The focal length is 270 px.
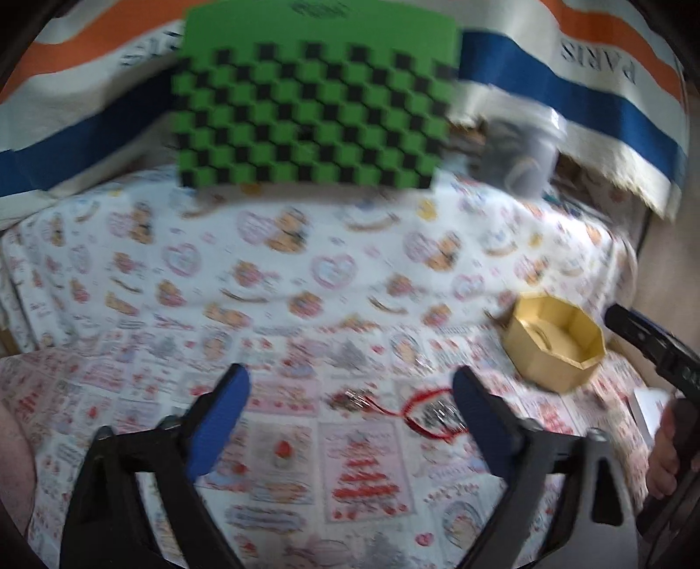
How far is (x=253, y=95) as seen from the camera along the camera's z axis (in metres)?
0.116

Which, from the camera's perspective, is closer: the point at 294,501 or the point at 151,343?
the point at 294,501

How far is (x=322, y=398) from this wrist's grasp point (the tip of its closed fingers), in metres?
0.074

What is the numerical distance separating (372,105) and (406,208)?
0.276ft

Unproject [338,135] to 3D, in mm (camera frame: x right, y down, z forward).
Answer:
(-6, -92, 139)

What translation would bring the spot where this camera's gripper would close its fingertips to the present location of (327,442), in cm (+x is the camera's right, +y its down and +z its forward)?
(-1.4, 6.4, 2.6)

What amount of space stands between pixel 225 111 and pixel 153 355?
0.208 metres

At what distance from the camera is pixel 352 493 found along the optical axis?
128mm

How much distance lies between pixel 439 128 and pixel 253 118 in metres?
0.113

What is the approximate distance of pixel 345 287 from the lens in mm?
231

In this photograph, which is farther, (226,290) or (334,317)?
(334,317)

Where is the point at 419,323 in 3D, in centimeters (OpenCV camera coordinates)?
(7.2, 3.2, 26.5)

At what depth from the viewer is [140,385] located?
163 mm

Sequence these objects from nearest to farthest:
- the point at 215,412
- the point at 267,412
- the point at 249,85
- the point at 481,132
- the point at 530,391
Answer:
the point at 215,412 < the point at 249,85 < the point at 267,412 < the point at 530,391 < the point at 481,132

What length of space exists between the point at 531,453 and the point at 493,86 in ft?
1.001

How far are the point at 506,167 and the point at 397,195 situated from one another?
12.7cm

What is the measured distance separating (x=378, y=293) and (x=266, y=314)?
0.103m

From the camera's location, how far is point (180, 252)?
189 millimetres

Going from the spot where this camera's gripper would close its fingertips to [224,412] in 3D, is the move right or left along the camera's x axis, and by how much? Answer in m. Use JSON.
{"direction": "left", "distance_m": 0.044}

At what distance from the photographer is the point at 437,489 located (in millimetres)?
131

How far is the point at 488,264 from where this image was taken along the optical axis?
232 millimetres

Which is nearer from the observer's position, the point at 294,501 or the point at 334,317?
the point at 294,501

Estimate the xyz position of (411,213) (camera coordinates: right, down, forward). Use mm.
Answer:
(48, -60, 195)

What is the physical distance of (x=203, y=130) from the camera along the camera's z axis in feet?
0.403

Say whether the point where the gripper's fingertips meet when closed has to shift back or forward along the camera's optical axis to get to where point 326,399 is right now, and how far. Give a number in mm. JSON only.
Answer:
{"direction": "forward", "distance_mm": 56}

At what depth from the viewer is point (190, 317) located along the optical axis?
22.8cm

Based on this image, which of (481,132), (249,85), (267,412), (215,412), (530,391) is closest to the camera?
(215,412)
